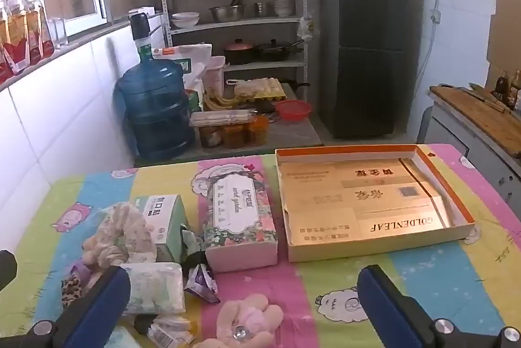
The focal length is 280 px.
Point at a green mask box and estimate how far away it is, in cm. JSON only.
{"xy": [165, 224], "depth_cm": 33.2}
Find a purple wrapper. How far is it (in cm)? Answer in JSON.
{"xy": [203, 284], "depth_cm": 31.2}
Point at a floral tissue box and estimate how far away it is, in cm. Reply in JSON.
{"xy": [240, 227], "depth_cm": 33.2}
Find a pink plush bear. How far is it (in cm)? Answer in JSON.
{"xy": [247, 325], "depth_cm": 26.0}
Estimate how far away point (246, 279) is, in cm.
33.9
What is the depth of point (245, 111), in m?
1.132
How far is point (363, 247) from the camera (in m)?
0.334
